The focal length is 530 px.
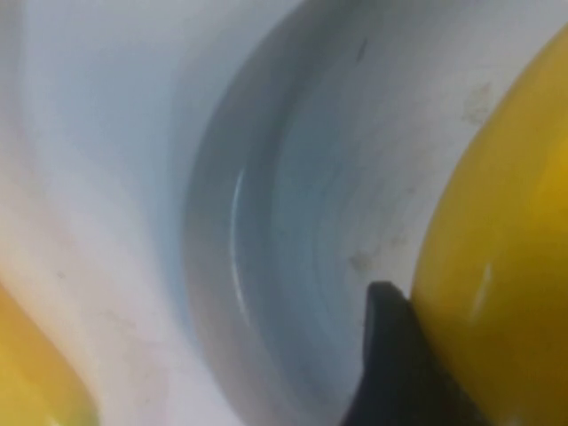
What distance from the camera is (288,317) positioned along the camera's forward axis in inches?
7.65

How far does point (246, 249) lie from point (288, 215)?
20 millimetres

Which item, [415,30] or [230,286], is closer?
[415,30]

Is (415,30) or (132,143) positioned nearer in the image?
(415,30)

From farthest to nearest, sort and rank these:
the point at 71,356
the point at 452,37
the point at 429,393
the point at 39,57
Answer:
the point at 71,356
the point at 39,57
the point at 452,37
the point at 429,393

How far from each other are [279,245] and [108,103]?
0.08 metres

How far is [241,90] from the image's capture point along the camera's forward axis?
176mm

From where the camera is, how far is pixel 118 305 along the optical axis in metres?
0.20

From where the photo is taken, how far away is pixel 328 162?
0.18 metres

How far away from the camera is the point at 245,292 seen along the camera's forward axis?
0.639 feet

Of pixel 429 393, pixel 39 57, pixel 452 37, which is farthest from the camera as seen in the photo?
pixel 39 57

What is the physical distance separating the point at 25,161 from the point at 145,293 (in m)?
0.07

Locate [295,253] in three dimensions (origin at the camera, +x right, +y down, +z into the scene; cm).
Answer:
(0.7, 1.2, 18.8)

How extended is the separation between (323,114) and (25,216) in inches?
4.63

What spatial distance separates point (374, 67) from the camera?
0.17 metres

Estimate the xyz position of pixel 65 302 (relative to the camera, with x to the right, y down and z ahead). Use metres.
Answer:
(-0.082, 0.032, 0.208)

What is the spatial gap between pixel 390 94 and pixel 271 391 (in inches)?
4.59

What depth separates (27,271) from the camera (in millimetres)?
207

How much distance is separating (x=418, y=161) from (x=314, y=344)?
0.07 meters

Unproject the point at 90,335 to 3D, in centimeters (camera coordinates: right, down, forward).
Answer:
(-7.3, 4.6, 21.0)

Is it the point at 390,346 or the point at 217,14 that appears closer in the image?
the point at 390,346

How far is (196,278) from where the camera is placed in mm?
196

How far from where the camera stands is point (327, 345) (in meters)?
0.20
